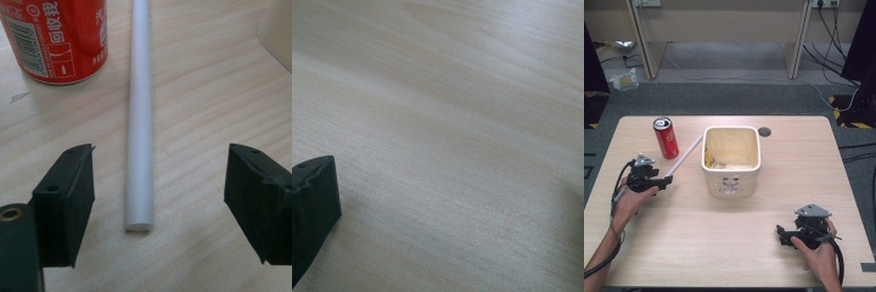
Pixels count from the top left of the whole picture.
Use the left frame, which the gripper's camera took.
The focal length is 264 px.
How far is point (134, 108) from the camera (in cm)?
14.8
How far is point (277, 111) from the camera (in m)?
0.162
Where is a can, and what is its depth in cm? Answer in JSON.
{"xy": [51, 37], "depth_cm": 12.5}
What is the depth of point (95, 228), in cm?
11.7
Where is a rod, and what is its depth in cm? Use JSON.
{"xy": [139, 116], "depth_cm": 14.5}
